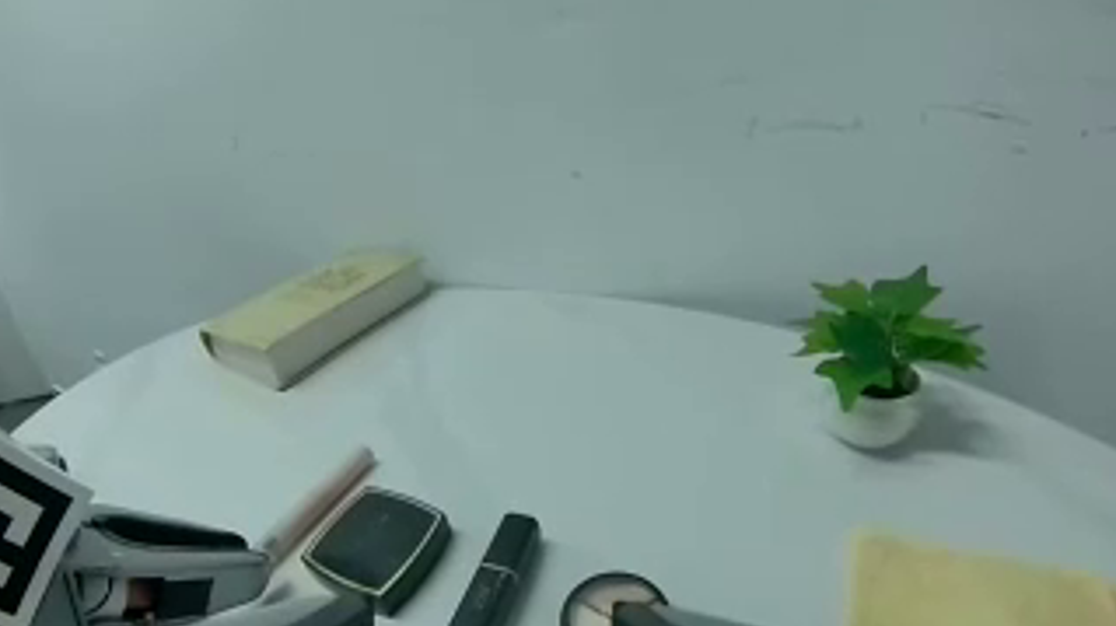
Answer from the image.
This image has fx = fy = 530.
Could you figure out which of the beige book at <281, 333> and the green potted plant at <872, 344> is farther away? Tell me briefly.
That would be the beige book.

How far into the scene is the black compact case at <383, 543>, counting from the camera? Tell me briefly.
Looks like 10.9in.

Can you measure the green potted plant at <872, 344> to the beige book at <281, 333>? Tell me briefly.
About 18.5in, straight-line.

